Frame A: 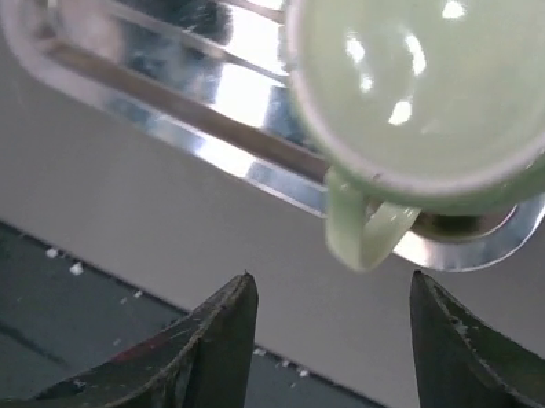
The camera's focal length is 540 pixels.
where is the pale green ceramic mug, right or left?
right
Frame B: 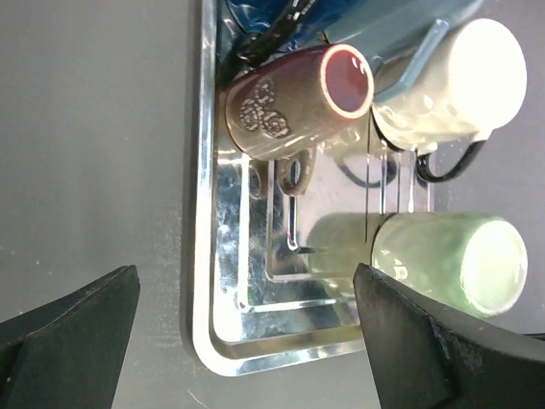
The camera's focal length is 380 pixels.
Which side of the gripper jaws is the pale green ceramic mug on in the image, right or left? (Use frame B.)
right
